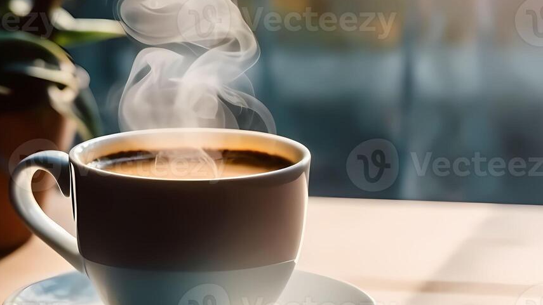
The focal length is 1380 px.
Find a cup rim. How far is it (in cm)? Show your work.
Pixel: (215, 130)
Edge pixels: (69, 153), (310, 155)
Span in pixels = √((310 − 69)² + (155 − 153)²) = 241 px
Actual span ≈ 10.0 cm
Distance = focal length × actual span / span in pixels = 1380 × 10.0 / 241 = 57.3 cm
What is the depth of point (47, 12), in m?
0.718
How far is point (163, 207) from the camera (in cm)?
53.3
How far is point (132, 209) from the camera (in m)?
0.538
